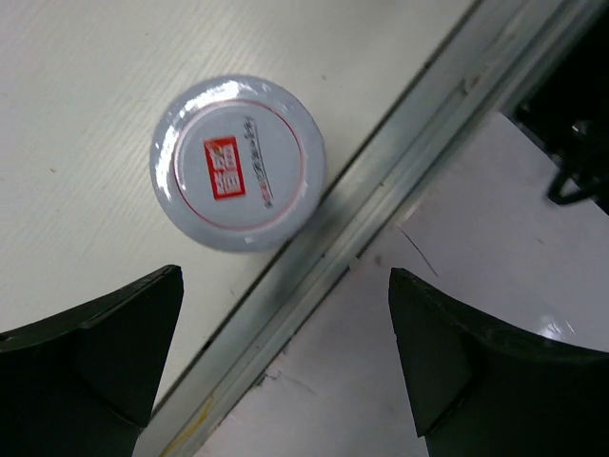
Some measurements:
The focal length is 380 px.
How wide should I open the fingers to get around the silver-lidded jar at (239, 165)? The silver-lidded jar at (239, 165): about 6.0 cm.
Of the silver-lidded jar at (239, 165) and the rail at (381, 210), which sits deeper in the scene? Farther: the rail
